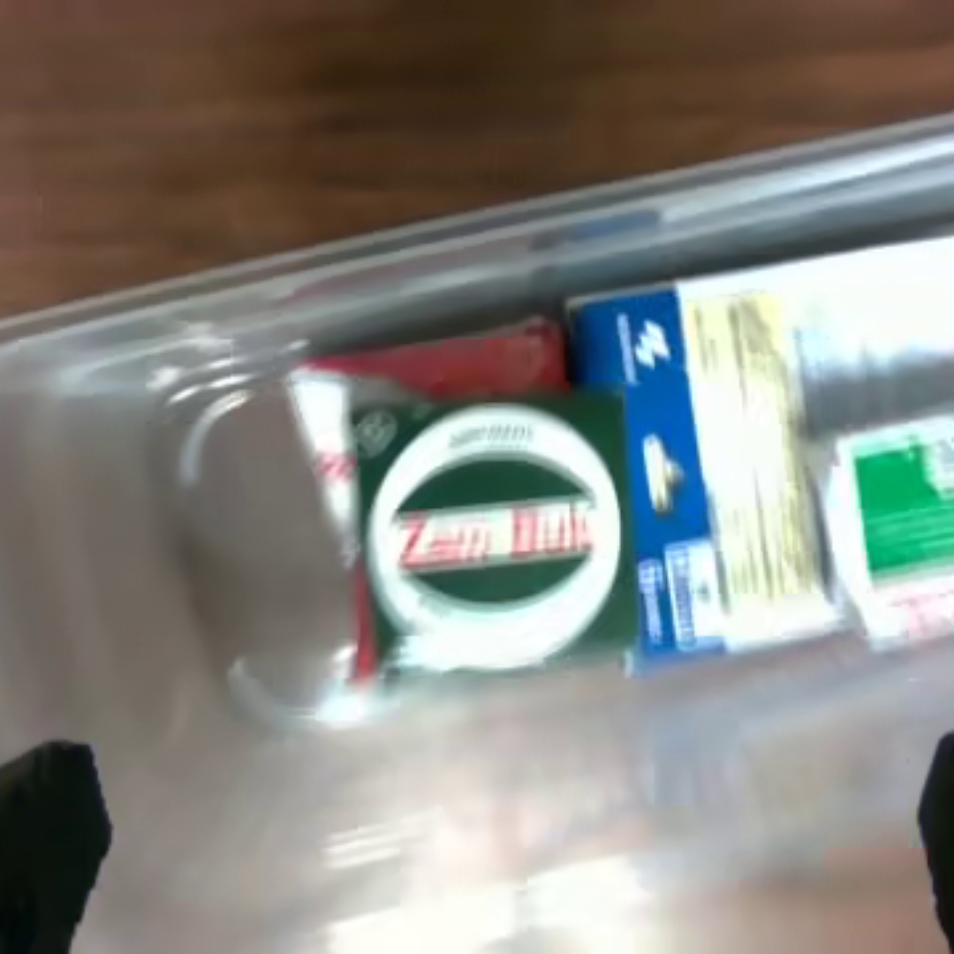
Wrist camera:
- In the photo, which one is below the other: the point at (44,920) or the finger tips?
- The point at (44,920).
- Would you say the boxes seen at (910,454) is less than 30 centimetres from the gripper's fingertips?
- Yes.
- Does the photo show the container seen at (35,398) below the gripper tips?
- No.
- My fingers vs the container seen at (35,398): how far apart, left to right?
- 13.2 centimetres left.
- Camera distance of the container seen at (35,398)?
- ~24.8 centimetres.
